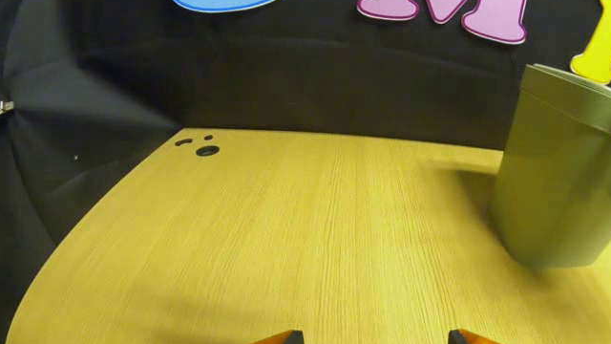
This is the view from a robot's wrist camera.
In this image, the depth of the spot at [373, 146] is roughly 69.7 cm.
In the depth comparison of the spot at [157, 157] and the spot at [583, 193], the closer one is the spot at [583, 193].
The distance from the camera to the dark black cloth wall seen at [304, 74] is 61.7 cm.
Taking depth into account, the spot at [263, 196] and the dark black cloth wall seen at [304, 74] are 30.5 cm apart.
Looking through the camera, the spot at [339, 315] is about 28.8 cm away.
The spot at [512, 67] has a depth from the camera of 51.9 cm.
